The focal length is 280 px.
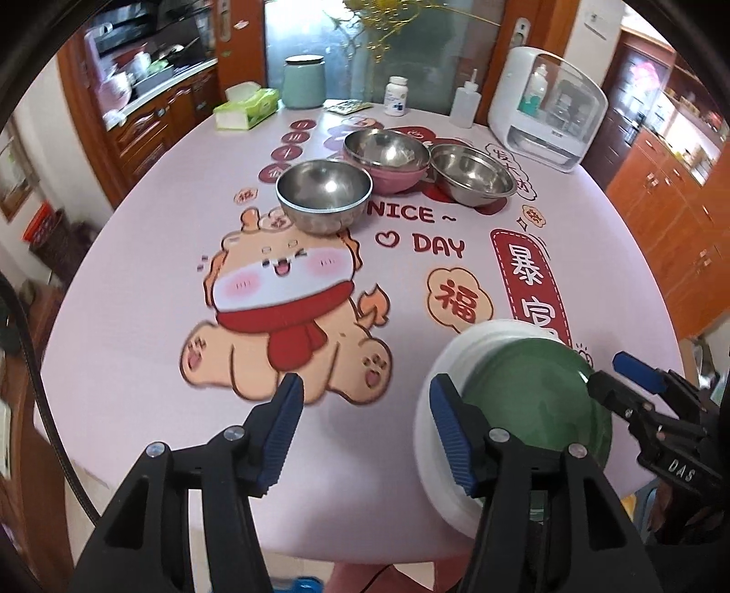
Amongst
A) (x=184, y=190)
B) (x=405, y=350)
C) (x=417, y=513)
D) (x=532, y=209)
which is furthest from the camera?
(x=532, y=209)

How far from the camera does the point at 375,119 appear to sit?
0.53m

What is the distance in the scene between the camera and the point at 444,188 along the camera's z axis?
1.248ft

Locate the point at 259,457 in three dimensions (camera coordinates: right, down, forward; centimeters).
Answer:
(-3.0, 4.3, 6.9)

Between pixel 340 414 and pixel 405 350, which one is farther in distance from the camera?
pixel 405 350

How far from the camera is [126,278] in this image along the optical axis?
274 mm

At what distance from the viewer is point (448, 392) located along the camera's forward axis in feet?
0.33

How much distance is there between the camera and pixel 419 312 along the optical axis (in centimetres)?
28.7

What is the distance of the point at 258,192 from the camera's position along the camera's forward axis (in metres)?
0.36

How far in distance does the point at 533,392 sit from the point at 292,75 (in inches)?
29.04

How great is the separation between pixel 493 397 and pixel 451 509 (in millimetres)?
102

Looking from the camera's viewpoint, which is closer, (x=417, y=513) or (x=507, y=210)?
(x=417, y=513)

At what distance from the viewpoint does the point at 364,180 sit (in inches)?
12.29

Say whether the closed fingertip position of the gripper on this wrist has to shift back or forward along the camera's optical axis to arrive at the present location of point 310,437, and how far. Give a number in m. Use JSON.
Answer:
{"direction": "forward", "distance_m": 0.086}

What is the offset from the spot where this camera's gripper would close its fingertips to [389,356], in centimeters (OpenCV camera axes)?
(2.5, 0.9, 13.0)

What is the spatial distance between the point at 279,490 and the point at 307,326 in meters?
0.15

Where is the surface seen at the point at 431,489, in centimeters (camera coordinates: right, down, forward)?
(5.5, 14.3, 18.6)

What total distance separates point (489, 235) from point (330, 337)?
0.27 metres

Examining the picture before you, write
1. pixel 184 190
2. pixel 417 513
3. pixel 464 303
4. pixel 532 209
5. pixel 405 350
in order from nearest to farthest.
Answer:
1. pixel 417 513
2. pixel 405 350
3. pixel 464 303
4. pixel 184 190
5. pixel 532 209

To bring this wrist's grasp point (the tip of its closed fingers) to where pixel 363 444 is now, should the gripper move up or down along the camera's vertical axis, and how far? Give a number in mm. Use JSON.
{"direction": "down", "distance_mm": 79}

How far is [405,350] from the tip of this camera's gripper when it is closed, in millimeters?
140

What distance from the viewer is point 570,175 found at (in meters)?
0.55

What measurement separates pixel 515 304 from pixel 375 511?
0.27 m

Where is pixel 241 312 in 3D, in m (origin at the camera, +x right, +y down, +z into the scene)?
(-0.125, 0.003, 0.268)

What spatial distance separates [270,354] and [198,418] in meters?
0.09

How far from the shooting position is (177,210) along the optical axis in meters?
0.34
